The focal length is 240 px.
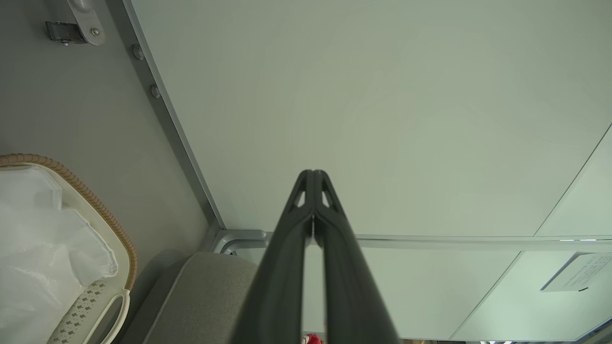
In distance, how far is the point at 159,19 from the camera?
0.492 m

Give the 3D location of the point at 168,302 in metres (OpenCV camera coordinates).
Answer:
(-0.332, 0.333, 0.540)

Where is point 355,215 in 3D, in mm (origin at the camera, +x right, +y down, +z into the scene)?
(165, 175, 790)

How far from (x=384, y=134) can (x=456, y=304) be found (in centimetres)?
97.5

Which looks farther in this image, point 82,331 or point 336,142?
point 336,142

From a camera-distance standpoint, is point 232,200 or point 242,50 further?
point 232,200

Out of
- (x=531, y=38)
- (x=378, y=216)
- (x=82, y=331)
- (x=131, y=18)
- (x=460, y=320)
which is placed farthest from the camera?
(x=460, y=320)

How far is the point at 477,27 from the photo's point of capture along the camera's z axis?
439 mm

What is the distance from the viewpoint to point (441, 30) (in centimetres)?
45.1

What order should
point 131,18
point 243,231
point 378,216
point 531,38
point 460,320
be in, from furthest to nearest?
point 460,320
point 243,231
point 378,216
point 131,18
point 531,38

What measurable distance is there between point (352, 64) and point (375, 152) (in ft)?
0.794

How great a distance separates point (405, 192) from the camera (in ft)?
2.331

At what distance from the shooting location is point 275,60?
52.4 cm

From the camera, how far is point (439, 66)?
0.491 metres

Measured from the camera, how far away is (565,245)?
74.3 centimetres

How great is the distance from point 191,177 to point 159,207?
0.168 meters

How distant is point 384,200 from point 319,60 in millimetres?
468

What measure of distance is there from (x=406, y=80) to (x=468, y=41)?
5.22 inches

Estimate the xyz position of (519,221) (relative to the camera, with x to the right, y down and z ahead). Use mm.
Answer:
(682, 189, 725)

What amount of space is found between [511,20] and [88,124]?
866mm

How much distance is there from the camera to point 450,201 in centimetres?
70.6

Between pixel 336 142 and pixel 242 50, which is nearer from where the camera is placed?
pixel 242 50

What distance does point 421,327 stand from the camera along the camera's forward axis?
121.8cm
